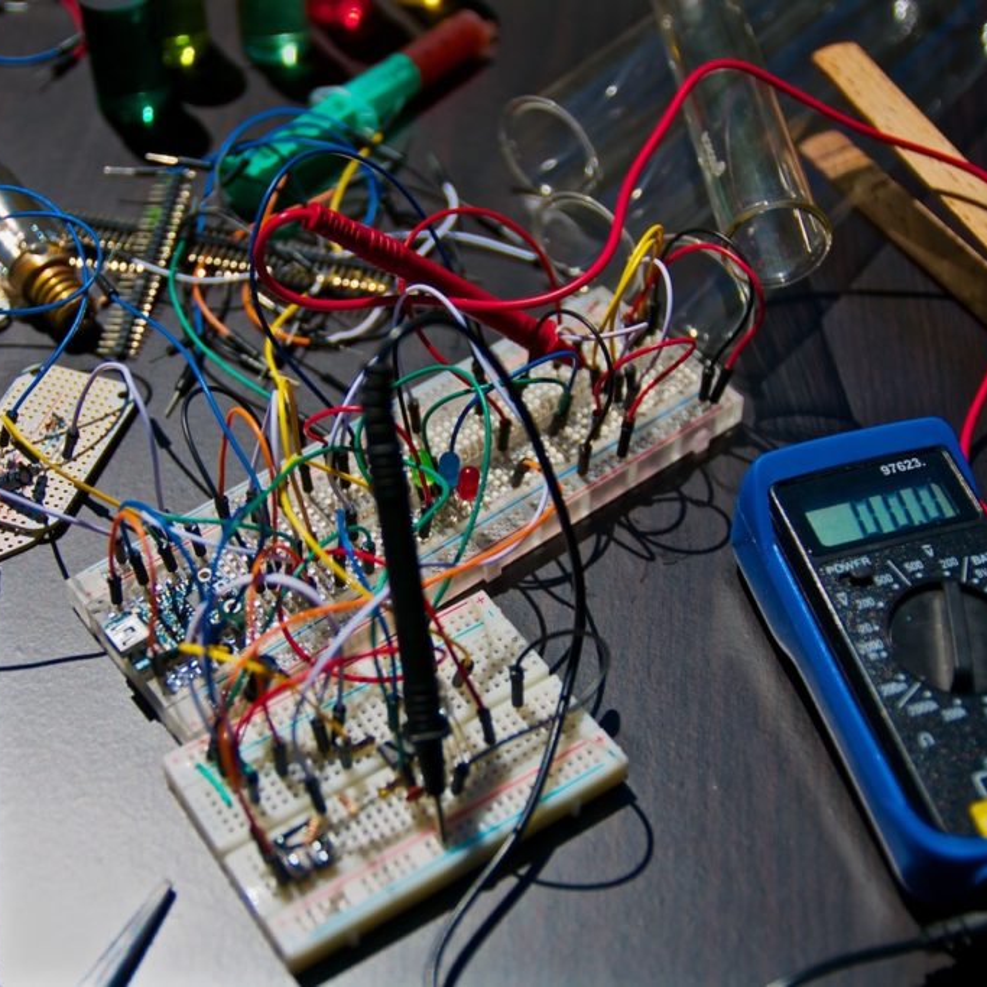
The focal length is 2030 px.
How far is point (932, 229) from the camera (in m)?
0.64
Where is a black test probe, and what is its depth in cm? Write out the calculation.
Position in the image: (405, 583)
Opposite edges: (370, 366), (445, 841)
Size in the image = sqrt((445 - 370)**2 + (841 - 366)**2) = 481 px
Real size ~ 10.9 cm
Distance = focal length * real size / size in the image = 2030 * 10.9 / 481 = 46.0 cm
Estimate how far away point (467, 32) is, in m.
0.70
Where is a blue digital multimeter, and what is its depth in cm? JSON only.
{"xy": [932, 659], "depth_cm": 51.7}
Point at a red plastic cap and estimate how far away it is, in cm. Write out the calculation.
Position in the image: (450, 45)
Opposite edges: (415, 64), (490, 22)
Size in the image = sqrt((490 - 415)**2 + (64 - 22)**2) = 86 px
Real size ~ 3.0 cm
Distance = focal length * real size / size in the image = 2030 * 3.0 / 86 = 70.8 cm
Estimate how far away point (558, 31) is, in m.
0.72
